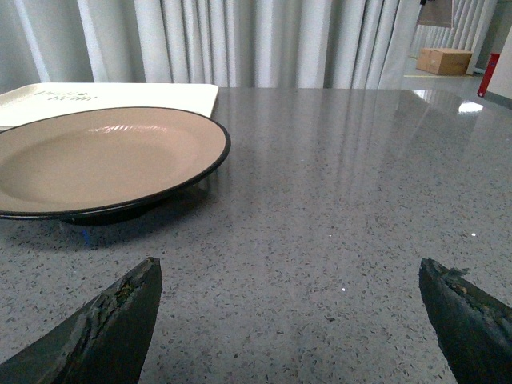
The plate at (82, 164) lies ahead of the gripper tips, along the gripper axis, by 8in.
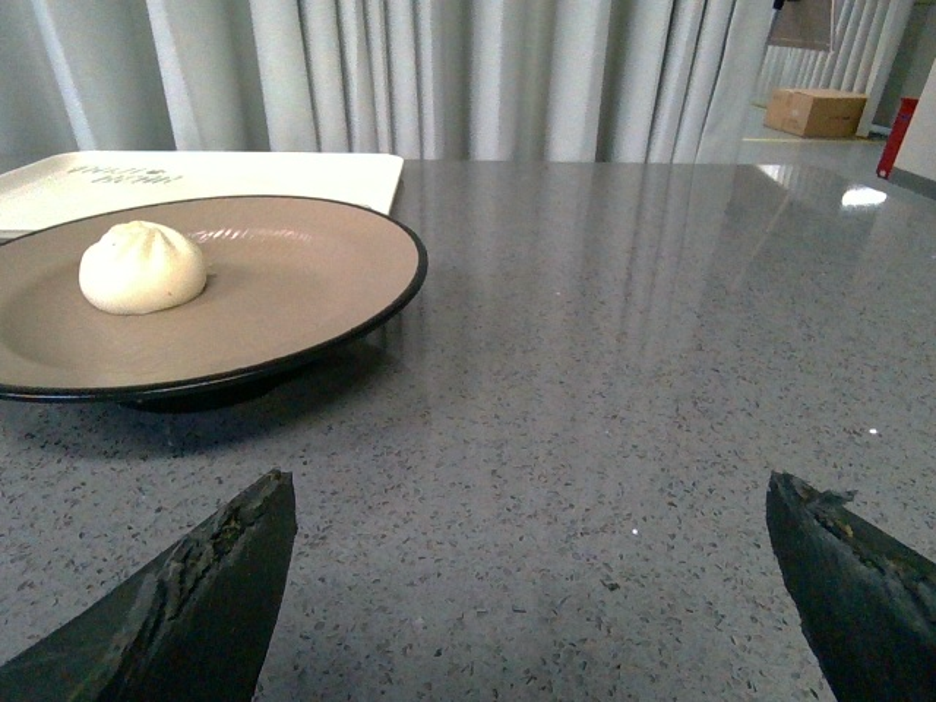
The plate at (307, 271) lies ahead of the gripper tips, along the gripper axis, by 9in.
